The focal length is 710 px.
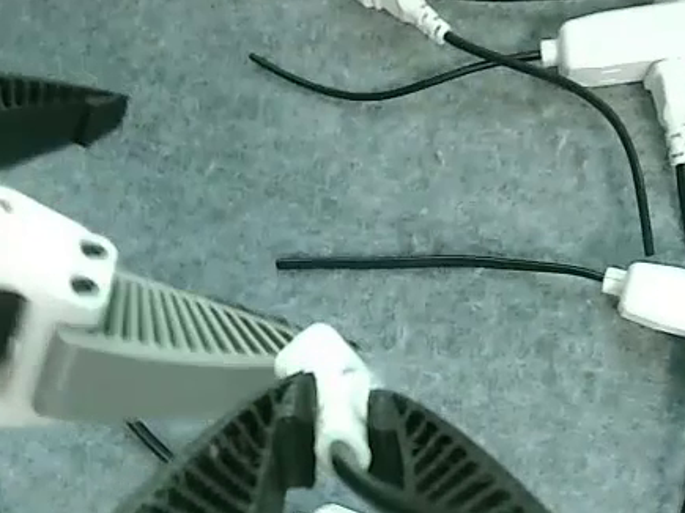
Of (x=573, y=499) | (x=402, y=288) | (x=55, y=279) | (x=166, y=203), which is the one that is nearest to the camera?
(x=55, y=279)

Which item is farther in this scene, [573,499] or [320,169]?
[320,169]

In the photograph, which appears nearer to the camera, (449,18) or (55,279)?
(55,279)

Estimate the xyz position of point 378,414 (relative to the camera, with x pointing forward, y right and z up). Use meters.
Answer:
(0.119, 0.006, -0.027)

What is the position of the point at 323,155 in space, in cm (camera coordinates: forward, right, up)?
(30.1, -0.8, 4.3)

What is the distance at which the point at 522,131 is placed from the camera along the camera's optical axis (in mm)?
285

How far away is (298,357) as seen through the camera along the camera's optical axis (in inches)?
6.10

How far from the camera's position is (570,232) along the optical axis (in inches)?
10.77

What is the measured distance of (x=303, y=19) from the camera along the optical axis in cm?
31.4

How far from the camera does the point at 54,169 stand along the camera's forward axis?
12.85 inches

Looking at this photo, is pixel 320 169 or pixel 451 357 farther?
pixel 320 169

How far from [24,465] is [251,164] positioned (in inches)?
6.18

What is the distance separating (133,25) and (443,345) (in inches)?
7.90

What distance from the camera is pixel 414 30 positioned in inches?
11.91

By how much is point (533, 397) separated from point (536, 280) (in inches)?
1.77

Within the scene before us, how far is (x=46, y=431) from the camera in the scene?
30.6cm

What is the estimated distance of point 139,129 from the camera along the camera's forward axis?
321 millimetres

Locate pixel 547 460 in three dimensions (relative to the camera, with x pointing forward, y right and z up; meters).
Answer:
(0.261, 0.077, -0.076)

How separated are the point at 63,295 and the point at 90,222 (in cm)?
19.0

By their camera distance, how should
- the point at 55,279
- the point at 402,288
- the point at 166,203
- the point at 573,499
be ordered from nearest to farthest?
the point at 55,279 → the point at 573,499 → the point at 402,288 → the point at 166,203

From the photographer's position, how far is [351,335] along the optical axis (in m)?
0.29

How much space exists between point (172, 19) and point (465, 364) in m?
0.20

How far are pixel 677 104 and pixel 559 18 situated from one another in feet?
0.21
